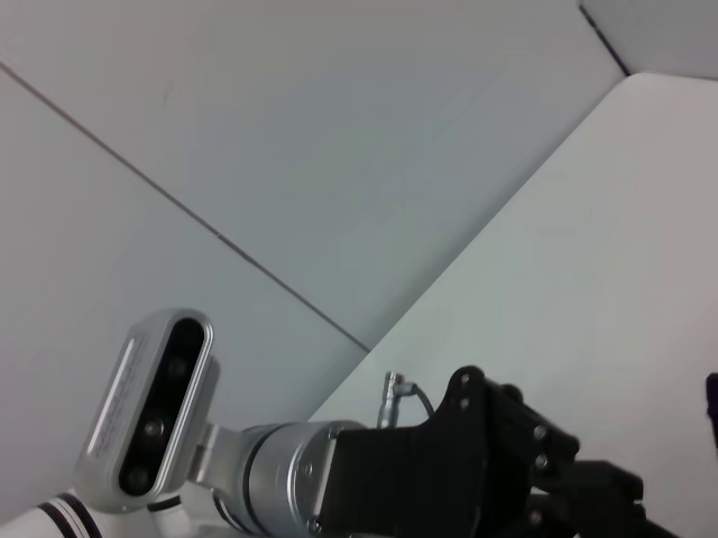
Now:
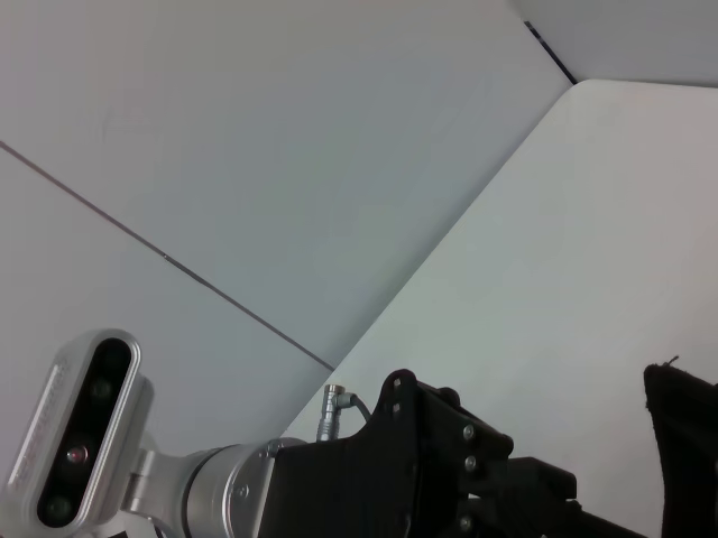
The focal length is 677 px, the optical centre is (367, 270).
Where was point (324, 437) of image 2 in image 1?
[385, 423]
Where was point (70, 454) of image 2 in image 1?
[147, 427]
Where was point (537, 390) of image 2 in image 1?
[579, 384]
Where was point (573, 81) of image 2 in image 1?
[627, 73]
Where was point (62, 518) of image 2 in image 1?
[140, 487]
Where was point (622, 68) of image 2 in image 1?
[678, 63]
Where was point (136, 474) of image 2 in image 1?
[202, 447]
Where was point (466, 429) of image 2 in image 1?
[537, 429]
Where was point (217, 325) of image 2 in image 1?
[260, 301]
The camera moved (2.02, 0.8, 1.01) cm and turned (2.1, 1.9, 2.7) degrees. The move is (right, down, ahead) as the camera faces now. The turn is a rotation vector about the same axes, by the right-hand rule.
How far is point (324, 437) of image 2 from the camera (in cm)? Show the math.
Match in image 1: (385, 423)
Lens distortion: small
With the camera's turn undone = (385, 423) rotated by (-2.1, -1.9, -2.7) degrees = (370, 449)
Shift in x = 370 - 324 = 46 px
Pixels from centre = 370 - 367 = 3 px
Depth = (focal length × move right - pixels from centre × move ahead) / shift = (677 × 2.02 - 3 × 1.01) / 46 = (1367.54 - 3.03) / 46 = 1364.51 / 46 = 29.7 cm
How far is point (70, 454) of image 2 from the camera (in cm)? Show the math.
Match in image 1: (147, 427)
Lens distortion: small
With the camera's turn undone = (147, 427) rotated by (-2.1, -1.9, -2.7) degrees = (128, 466)
Shift in x = 128 - 70 = 58 px
Pixels from centre = 128 - 367 = -239 px
Depth = (focal length × move right - pixels from centre × move ahead) / shift = (677 × 2.02 - (-239) × 1.01) / 58 = (1367.54 - (-241.39)) / 58 = 1608.93 / 58 = 27.7 cm
